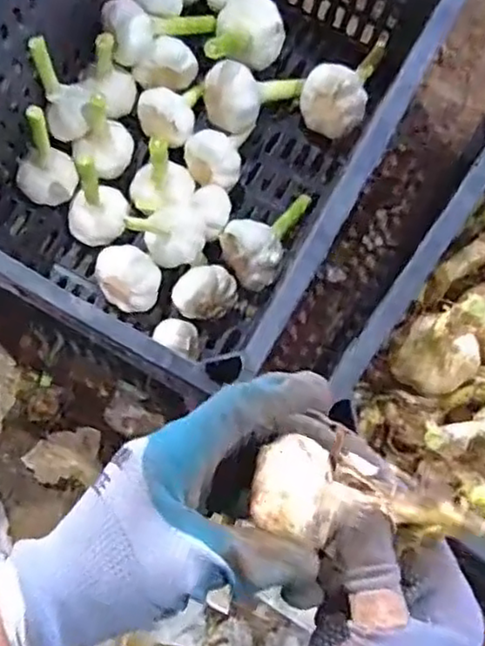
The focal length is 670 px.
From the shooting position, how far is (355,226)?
0.712 meters

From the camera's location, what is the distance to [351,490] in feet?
1.002

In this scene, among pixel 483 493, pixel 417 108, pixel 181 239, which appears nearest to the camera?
pixel 483 493

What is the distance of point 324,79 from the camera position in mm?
643

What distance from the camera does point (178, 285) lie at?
1.964 ft

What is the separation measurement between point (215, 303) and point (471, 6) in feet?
1.575

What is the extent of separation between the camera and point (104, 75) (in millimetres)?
623

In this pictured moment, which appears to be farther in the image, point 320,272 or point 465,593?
point 320,272

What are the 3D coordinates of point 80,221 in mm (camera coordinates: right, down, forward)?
(-149, -92, 613)

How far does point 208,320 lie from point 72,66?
10.51 inches

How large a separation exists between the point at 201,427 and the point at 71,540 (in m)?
0.074

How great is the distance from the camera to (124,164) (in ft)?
2.121

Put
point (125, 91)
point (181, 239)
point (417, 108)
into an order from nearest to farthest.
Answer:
point (181, 239) → point (125, 91) → point (417, 108)

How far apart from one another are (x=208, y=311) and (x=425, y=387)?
0.218 m

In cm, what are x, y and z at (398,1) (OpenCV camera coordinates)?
(14.6, -30.3, 65.5)

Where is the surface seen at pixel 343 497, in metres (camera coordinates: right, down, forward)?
(0.045, 0.079, 0.305)

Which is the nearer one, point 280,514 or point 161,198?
point 280,514

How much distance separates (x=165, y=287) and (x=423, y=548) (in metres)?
0.382

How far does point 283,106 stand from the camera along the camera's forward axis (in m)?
0.690

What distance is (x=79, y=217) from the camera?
2.013 ft

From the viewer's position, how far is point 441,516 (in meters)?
0.291

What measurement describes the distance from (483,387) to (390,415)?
0.066 meters

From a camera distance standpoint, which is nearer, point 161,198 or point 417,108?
point 161,198
